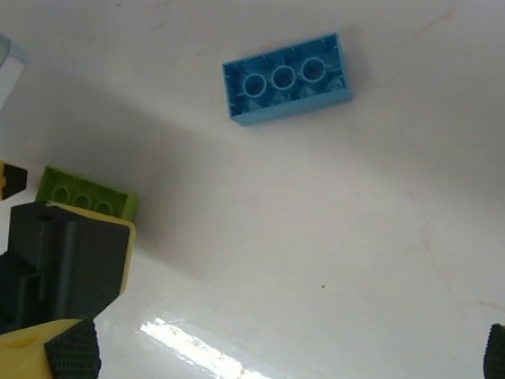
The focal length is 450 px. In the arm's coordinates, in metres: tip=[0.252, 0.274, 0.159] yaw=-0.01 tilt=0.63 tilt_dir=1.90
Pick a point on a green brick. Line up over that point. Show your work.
Green brick: at (61, 187)
Where the gripper would land: (356, 282)
Gap right in the picture: about -0.177 m
Gap up in the picture: about 0.053 m
Picture right, in the arm's axes = (cos(yaw), sin(yaw)) = (cos(-0.01), sin(-0.01)) = (1.000, -0.010)
Picture up, in the arm's axes = (-sin(yaw), cos(yaw)) = (0.010, 1.000)
Move = gap right * picture right + gap up * picture up = -0.177 * (1.000, -0.010) + 0.053 * (0.010, 1.000) = (-0.176, 0.055) m
New position = tip + move = (0.252, 0.274) + (-0.176, 0.055) = (0.076, 0.329) m
Length of the move = sqrt((-0.176)^2 + 0.055^2) = 0.184 m
Already lined up (within 0.02 m)? 0.184 >= 0.02, so no
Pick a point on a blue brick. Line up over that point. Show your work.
Blue brick: at (296, 79)
Where the gripper would land: (356, 282)
Gap right in the picture: about -0.027 m
Gap up in the picture: about 0.105 m
Picture right, in the arm's axes = (cos(yaw), sin(yaw)) = (cos(-0.01), sin(-0.01)) = (1.000, -0.010)
Picture up, in the arm's axes = (-sin(yaw), cos(yaw)) = (0.010, 1.000)
Move = gap right * picture right + gap up * picture up = -0.027 * (1.000, -0.010) + 0.105 * (0.010, 1.000) = (-0.026, 0.105) m
New position = tip + move = (0.252, 0.274) + (-0.026, 0.105) = (0.226, 0.379) m
Length of the move = sqrt((-0.026)^2 + 0.105^2) = 0.108 m
Already lined up (within 0.02 m)? 0.108 >= 0.02, so no
